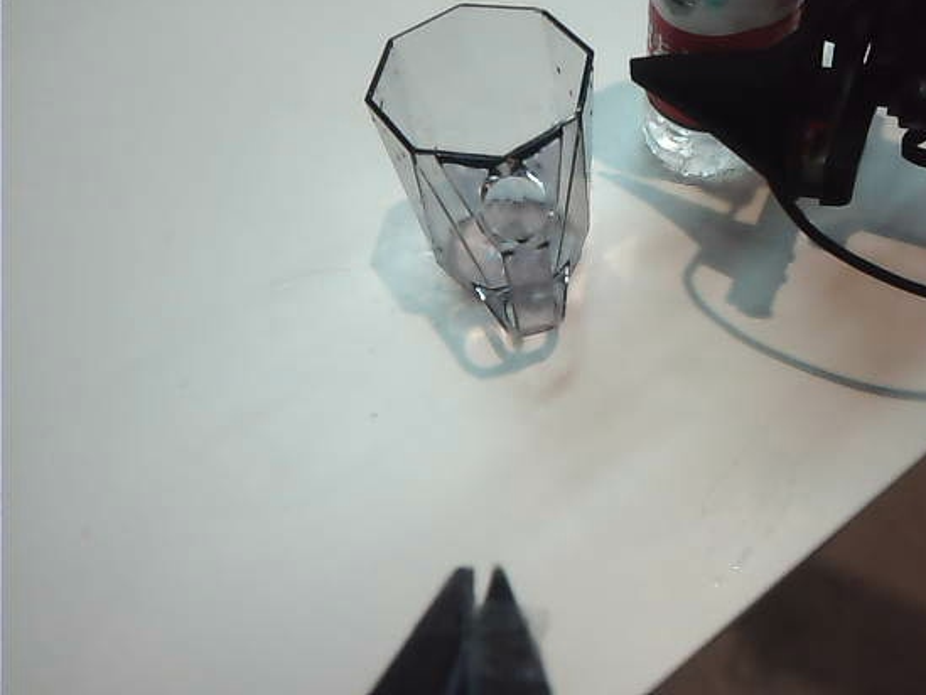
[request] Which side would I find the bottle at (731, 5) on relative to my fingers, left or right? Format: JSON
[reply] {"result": "right"}
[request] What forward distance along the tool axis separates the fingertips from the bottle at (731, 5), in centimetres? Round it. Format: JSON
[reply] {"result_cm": 24}
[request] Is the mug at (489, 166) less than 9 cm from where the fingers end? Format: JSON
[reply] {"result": false}
